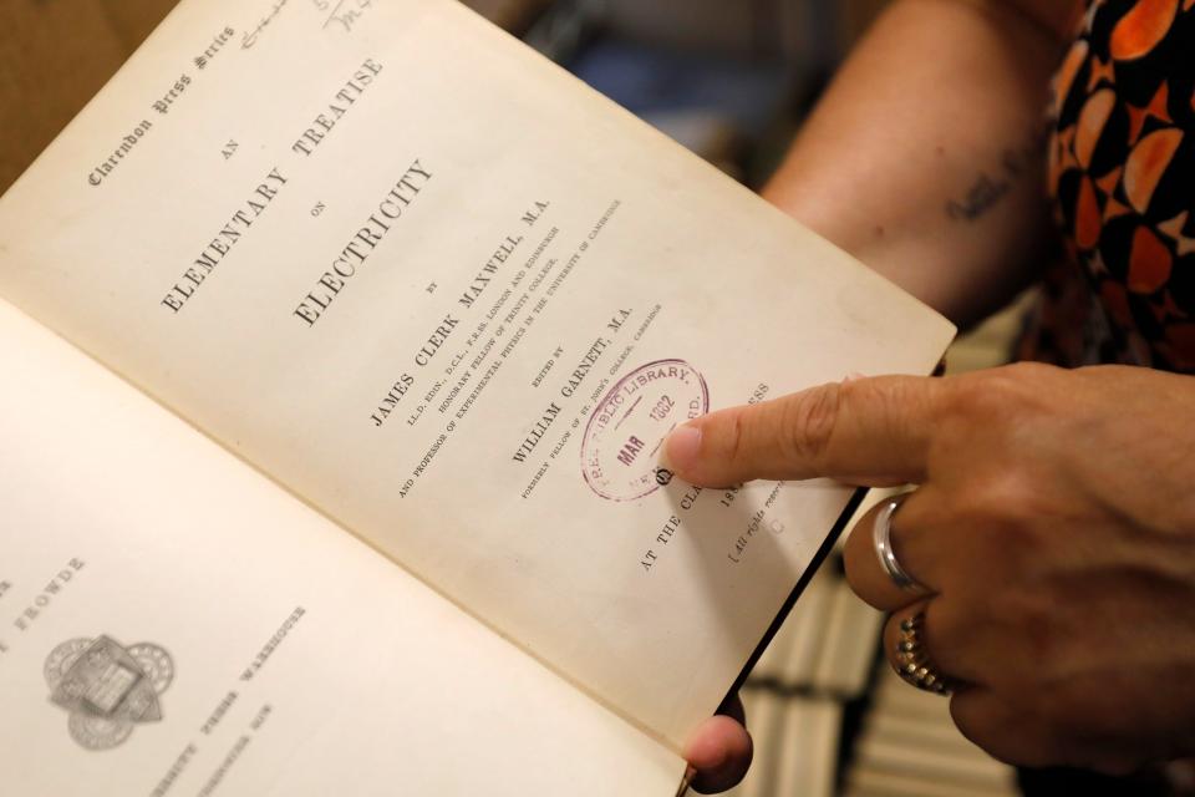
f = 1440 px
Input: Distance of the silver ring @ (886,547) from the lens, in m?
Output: 0.329 m
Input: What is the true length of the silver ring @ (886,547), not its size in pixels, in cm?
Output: 2.0 cm
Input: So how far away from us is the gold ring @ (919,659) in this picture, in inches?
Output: 13.1 in
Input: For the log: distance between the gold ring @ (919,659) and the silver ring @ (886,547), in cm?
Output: 2.8 cm
